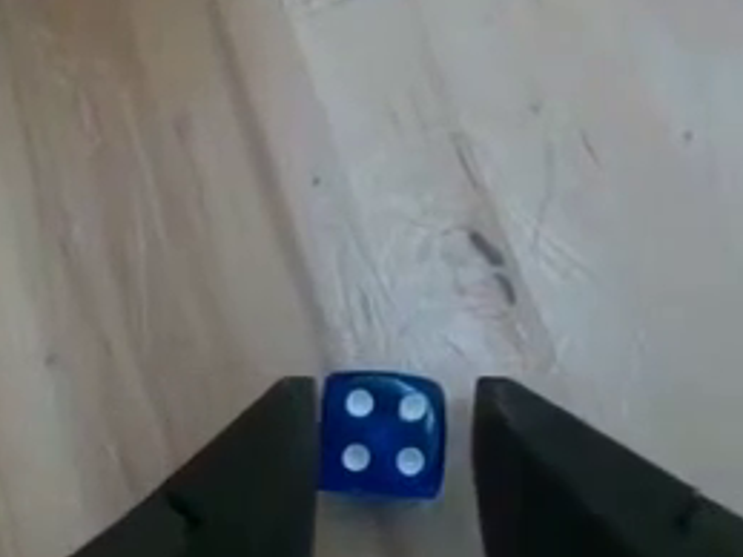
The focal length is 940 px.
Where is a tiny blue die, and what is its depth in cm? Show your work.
Location: (380, 406)
Edge pixels: (381, 495), (386, 374)
Apparent span = sqrt((386 - 381)^2 + (495 - 374)^2) = 121 px
Actual span ≈ 1.4 cm
Depth = focal length * actual span / apparent span = 940 * 1.4 / 121 = 10.9 cm
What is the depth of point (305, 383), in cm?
10.4
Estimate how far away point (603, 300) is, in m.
0.121
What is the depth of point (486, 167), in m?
0.125
